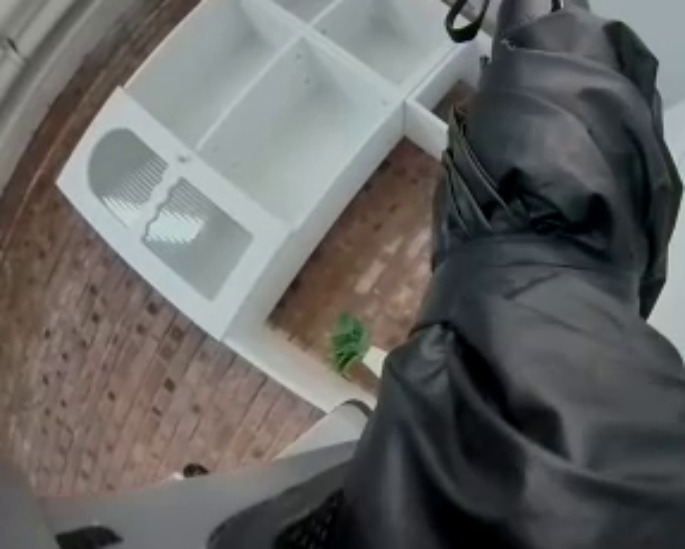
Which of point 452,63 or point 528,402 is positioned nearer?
point 528,402

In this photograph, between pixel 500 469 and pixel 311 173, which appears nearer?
pixel 500 469

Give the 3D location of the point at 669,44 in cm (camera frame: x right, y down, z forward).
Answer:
(82.0, -67.2, 60.0)

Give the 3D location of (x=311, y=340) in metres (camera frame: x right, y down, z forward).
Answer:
(-0.103, 0.208, 1.219)

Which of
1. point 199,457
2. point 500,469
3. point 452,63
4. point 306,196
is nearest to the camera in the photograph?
point 500,469

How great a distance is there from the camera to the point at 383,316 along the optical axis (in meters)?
1.181

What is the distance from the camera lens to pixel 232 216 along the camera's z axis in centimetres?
90.3

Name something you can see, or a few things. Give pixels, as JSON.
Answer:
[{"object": "umbrella", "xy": [542, 371]}]

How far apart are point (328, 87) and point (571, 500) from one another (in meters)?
1.232

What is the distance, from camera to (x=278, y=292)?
1.108m

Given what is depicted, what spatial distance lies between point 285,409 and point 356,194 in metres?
0.737

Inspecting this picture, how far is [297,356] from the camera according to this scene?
1122 mm

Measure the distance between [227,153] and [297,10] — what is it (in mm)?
589

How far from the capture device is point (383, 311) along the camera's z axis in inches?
46.47

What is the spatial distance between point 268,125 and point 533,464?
46.65 inches

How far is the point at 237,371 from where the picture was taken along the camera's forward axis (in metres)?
1.267

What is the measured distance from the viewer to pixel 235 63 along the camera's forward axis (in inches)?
46.20

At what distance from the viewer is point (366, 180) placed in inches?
46.37
